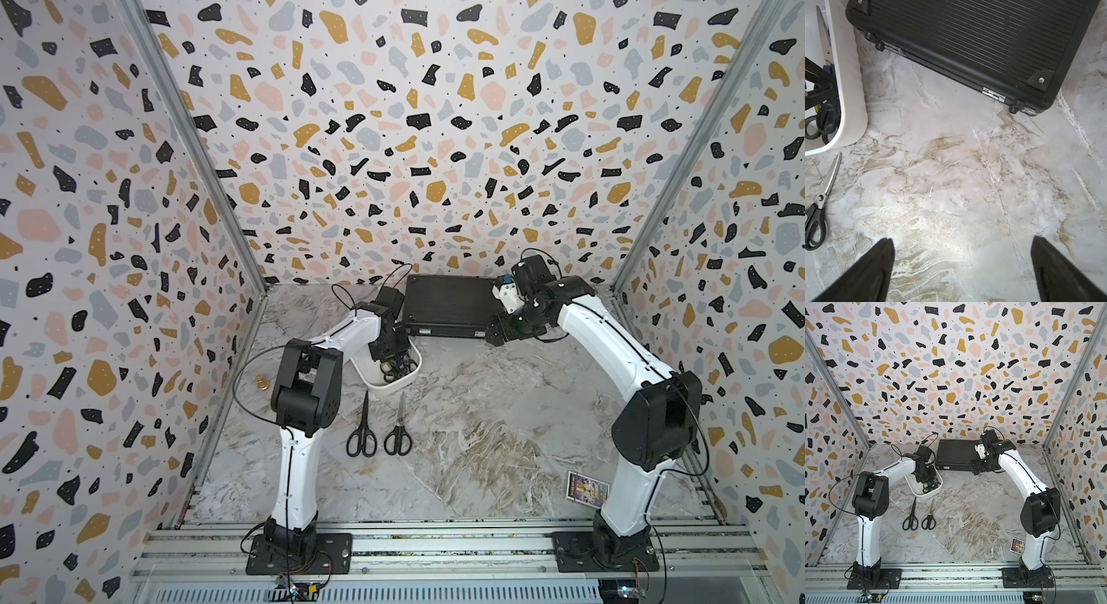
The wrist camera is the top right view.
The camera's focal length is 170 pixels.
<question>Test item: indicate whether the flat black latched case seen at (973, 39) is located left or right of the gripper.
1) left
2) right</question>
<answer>2)</answer>
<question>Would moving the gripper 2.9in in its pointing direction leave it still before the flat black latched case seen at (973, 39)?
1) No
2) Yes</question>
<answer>2)</answer>
